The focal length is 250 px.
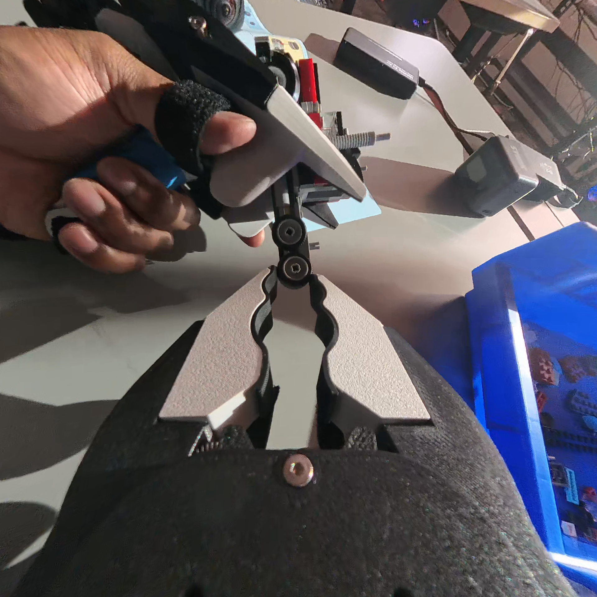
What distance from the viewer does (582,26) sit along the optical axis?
1.833 meters

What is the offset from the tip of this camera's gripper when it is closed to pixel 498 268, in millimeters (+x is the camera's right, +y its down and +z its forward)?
(175, -12, 65)

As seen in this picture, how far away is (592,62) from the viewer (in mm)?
1757

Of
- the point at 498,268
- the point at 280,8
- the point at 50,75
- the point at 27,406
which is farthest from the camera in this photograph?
the point at 280,8

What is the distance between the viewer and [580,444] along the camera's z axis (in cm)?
22.3

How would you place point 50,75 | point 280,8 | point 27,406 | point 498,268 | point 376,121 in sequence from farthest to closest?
point 280,8 > point 376,121 > point 498,268 > point 27,406 > point 50,75

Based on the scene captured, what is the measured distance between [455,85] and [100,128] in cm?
62.1

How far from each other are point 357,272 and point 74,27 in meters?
0.228

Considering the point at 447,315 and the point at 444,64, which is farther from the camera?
the point at 444,64

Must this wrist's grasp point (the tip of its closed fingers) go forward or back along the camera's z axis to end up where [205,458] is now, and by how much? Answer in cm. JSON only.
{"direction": "back", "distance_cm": 10.1}

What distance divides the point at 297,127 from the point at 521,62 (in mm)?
3698

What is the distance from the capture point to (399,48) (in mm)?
455

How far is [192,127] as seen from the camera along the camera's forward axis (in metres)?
0.106

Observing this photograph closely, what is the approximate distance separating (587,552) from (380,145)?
0.415 metres

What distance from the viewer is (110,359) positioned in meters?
0.148

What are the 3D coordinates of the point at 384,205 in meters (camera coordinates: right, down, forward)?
(0.096, -0.104, 0.280)

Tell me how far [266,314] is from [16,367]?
14.2 cm

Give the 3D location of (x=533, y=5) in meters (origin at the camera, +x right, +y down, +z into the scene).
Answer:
(0.958, -1.194, 1.020)

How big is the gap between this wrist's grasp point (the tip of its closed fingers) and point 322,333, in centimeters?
5.4

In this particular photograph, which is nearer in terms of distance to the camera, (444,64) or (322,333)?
(322,333)

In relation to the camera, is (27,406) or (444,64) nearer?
(27,406)

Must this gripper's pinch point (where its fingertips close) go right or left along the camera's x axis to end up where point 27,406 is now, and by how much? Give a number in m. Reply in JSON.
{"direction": "left", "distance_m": 0.139}

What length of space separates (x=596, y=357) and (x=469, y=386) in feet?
0.631

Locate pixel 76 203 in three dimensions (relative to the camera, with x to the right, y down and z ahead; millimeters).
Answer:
(-101, -43, 113)

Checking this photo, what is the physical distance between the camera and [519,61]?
2333 mm

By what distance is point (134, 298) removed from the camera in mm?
165

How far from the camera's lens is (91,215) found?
117mm
